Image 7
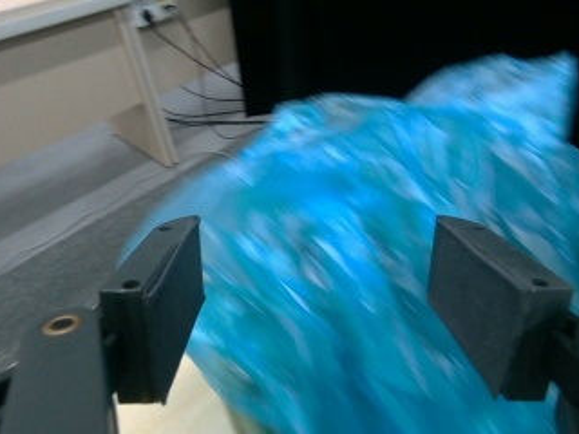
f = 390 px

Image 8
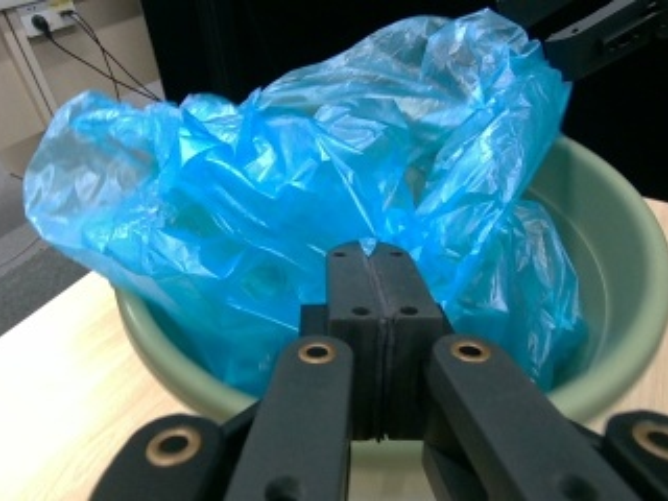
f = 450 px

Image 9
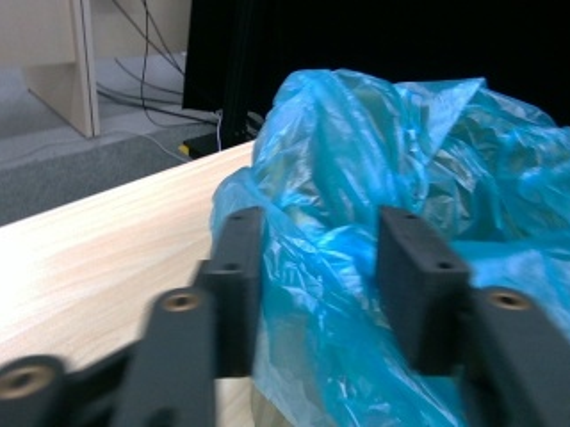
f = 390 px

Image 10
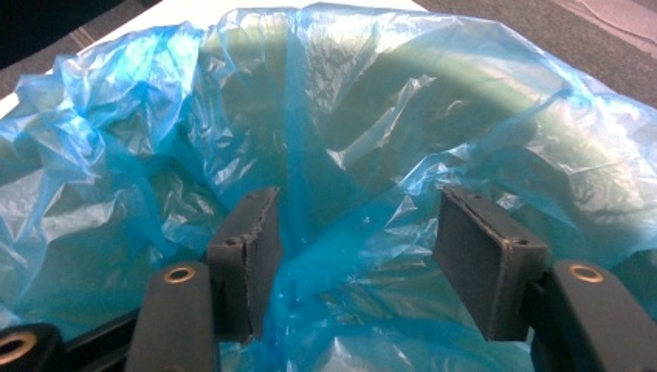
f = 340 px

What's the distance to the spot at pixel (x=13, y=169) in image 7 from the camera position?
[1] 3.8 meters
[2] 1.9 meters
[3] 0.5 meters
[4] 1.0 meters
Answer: 2
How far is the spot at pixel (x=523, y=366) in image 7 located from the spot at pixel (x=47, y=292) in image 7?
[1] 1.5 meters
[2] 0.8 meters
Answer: 1
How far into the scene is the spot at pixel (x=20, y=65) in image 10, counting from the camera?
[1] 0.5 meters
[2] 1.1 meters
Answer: 2
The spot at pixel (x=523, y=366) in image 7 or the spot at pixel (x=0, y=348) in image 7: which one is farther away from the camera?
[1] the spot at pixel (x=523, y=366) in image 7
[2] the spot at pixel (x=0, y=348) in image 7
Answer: 2
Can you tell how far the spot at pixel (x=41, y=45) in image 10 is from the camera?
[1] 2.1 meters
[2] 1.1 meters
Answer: 2
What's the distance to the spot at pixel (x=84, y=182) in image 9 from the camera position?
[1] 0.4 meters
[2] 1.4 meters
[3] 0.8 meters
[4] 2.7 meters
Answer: 2
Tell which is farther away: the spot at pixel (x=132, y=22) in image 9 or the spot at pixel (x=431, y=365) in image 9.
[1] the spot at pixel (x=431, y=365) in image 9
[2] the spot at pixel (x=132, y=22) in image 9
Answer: 2
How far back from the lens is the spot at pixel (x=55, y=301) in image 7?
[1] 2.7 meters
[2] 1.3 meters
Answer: 2
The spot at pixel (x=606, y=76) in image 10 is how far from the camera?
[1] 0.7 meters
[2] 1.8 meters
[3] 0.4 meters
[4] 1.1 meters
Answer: 4
